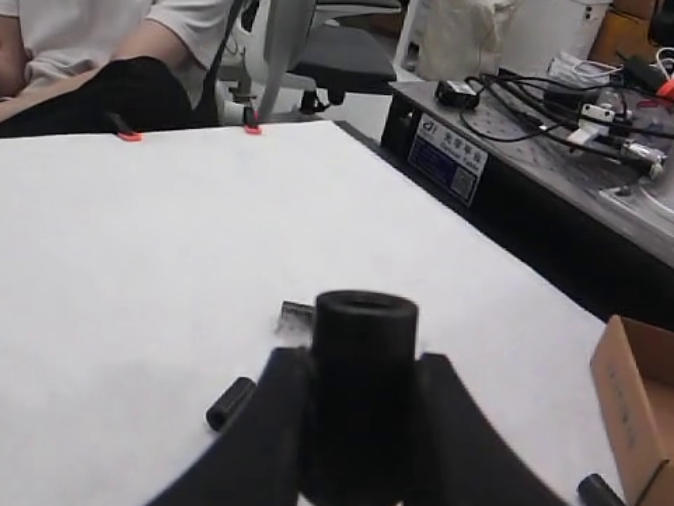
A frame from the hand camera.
Along the camera's viewing axis, the point at (465, 503) is 0.075 m out.
Between the point at (446, 63) and the point at (98, 261), the one more in the foreground is the point at (98, 261).
The point at (27, 201) lies at roughly 0.596 m from the camera.
Measured point to point, the point at (273, 344) and the point at (620, 484) are 0.247 m apart.
In the real scene, the point at (465, 503) and the point at (446, 63) are separated by 3.343 m, point to point.
Looking through the camera, the point at (273, 344) is about 0.495 m away.
Of the point at (315, 100) and the point at (620, 484), the shallower in depth is the point at (620, 484).
